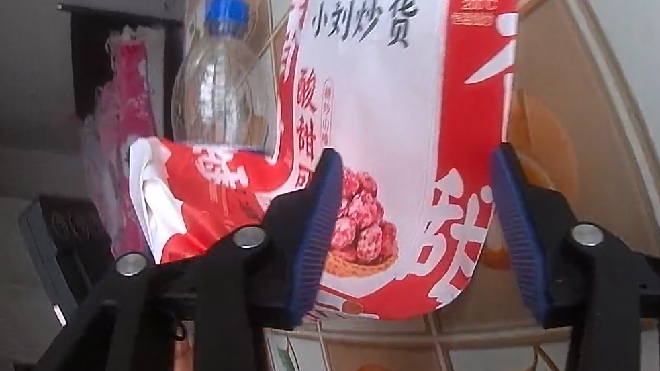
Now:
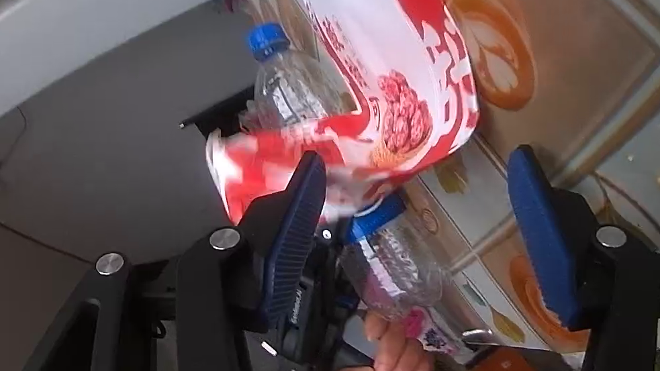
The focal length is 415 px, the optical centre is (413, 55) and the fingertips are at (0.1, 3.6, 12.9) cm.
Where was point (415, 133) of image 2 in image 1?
[366, 248]
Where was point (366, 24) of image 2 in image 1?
[371, 122]
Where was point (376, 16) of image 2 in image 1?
[394, 126]
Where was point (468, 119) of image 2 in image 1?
[454, 278]
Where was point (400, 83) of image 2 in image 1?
[365, 188]
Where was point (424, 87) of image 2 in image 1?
[401, 213]
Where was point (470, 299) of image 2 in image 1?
[278, 365]
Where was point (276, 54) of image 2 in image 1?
[228, 35]
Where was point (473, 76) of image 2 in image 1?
[483, 247]
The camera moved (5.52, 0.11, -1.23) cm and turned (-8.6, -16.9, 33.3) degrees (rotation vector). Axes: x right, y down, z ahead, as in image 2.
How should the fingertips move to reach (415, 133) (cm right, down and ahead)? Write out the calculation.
Match in image 1: (366, 248)
Lens distortion: large, but it mostly cancels out here
With the camera's turn undone = (366, 248) rotated by (8.6, 16.9, -33.3) degrees = (578, 146)
Parallax in x = 578 - 415 = 163 px
Pixels from centre = 578 - 413 = 165 px
Depth = (focal length · move right - pixels from centre · move ahead) / parallax = (415 · 5.52 - 165 · (-1.23)) / 163 = (2290.8 - (-202.95)) / 163 = 2493.75 / 163 = 15.3 cm
Right of the camera = (x - centre x) · depth / focal length = (415 - 413) · 15.3 / 415 = 0.1 cm
Down from the camera = (y - centre y) · depth / focal length = (133 - 55) · 15.3 / 415 = 2.9 cm
Offset = (right, down, depth) - fingertips = (0.1, 2.9, 15.3) - (0.1, 3.6, 12.9) = (0.0, -0.7, 2.4) cm
Would closing now pinch that exact spot? no
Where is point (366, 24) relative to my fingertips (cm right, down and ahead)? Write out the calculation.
Match in image 1: (371, 122)
Lens distortion: small
With the camera's turn undone = (371, 122) rotated by (8.6, 16.9, -33.3) degrees = (514, 40)
Parallax in x = 514 - 366 = 148 px
Pixels from centre = 514 - 413 = 101 px
Depth = (focal length · move right - pixels from centre · move ahead) / parallax = (415 · 5.52 - 101 · (-1.23)) / 148 = (2290.8 - (-124.23)) / 148 = 2415.03 / 148 = 16.3 cm
Right of the camera = (x - centre x) · depth / focal length = (366 - 413) · 16.3 / 415 = -1.8 cm
Down from the camera = (y - centre y) · depth / focal length = (24 - 55) · 16.3 / 415 = -1.2 cm
Offset = (right, down, depth) - fingertips = (-1.8, -1.2, 16.3) - (0.1, 3.6, 12.9) = (-1.9, -4.8, 3.4) cm
Would closing now pinch that exact spot? no
